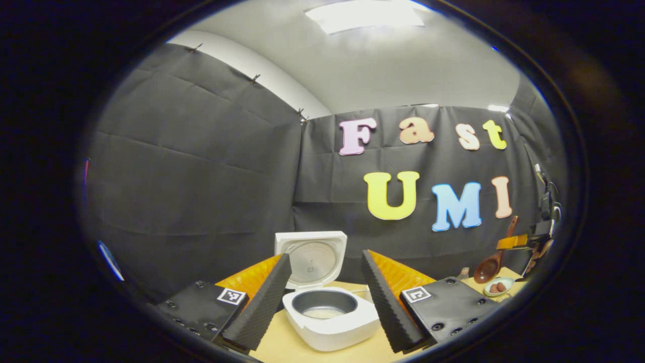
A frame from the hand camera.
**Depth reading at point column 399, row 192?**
92.4 cm

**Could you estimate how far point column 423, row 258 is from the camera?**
73.5 cm

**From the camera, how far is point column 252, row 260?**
86.1 cm

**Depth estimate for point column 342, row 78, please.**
232.5 cm

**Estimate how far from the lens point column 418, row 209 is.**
83.4 cm

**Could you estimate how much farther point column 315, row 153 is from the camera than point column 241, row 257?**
56.5 cm

